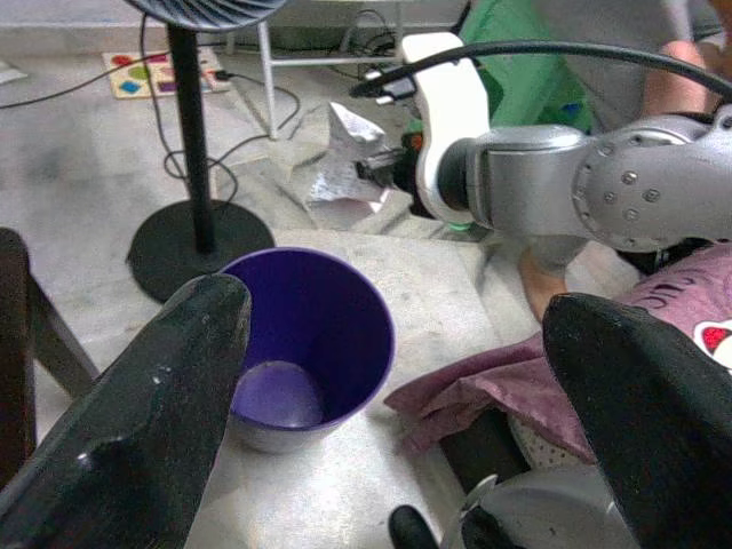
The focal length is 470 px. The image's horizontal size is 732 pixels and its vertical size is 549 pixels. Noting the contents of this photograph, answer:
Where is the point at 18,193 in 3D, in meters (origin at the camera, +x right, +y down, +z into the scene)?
(-0.714, -0.169, 0.950)

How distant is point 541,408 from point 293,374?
455mm

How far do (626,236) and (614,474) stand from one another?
0.557 ft

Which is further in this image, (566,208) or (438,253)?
(438,253)

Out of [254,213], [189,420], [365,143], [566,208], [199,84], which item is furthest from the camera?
[254,213]

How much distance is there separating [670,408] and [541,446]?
659 mm

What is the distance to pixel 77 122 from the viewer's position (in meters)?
1.093

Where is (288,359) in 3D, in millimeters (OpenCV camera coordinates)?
(-147, 158, 873)

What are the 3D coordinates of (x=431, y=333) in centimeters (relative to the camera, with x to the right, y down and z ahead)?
(14.0, 12.5, 100.7)

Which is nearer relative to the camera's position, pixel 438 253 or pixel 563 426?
pixel 563 426

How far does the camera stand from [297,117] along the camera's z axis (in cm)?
129.7

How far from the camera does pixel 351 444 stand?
0.845 m

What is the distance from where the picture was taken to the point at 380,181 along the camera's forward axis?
33.6 centimetres

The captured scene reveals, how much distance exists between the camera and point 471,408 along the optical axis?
720mm

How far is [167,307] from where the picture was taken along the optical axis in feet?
0.262

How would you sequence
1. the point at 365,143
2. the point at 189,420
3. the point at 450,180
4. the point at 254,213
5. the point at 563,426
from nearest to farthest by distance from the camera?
the point at 189,420 → the point at 450,180 → the point at 365,143 → the point at 563,426 → the point at 254,213

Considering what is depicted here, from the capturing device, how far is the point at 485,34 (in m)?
1.030

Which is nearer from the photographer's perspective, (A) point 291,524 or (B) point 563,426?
(B) point 563,426

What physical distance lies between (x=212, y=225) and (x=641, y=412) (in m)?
0.918

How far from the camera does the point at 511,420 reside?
69.9cm

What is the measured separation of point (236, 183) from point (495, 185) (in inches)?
37.18

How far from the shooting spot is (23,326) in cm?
40.9

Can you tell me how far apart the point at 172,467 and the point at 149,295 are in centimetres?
92.3
